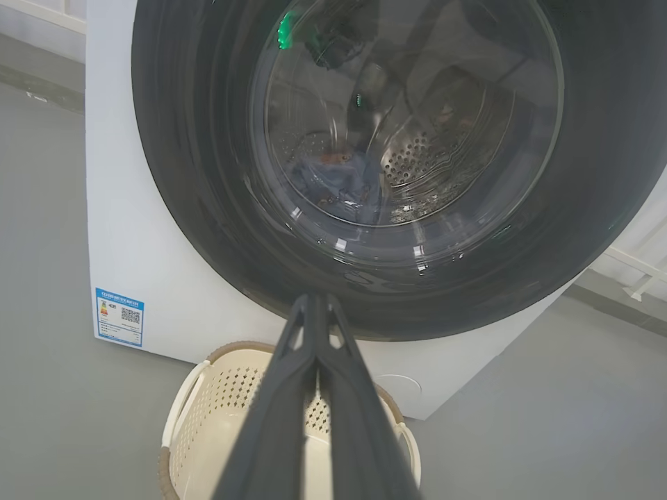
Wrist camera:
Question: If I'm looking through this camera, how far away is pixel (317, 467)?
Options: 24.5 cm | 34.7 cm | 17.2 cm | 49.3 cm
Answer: 49.3 cm

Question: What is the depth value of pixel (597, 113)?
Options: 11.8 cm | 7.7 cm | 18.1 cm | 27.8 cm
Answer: 27.8 cm

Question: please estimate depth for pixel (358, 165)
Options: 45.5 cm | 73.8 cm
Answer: 45.5 cm

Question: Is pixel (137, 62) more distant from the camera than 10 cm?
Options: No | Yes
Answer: Yes

